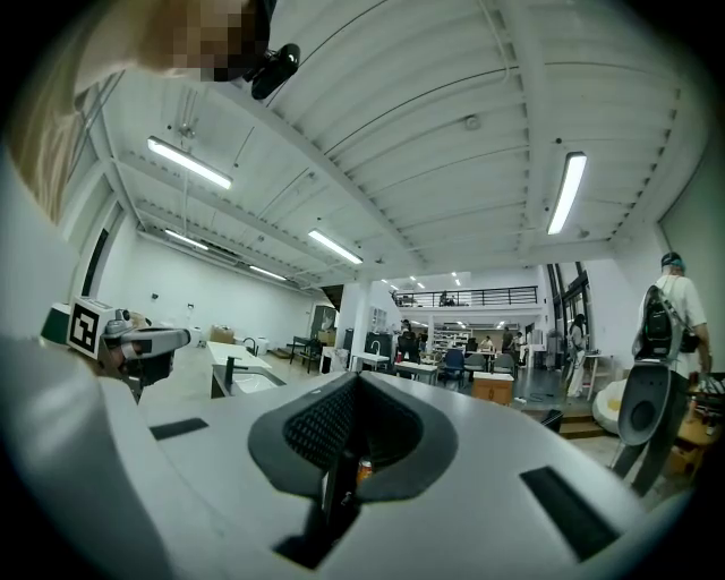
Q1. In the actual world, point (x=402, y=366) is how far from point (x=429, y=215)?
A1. Approx. 2.50 m.

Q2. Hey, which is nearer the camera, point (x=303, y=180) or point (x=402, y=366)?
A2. Point (x=303, y=180).

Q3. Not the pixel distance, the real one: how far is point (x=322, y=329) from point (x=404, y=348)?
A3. Approx. 2.47 m.

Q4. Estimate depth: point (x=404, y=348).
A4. Approx. 3.74 m.

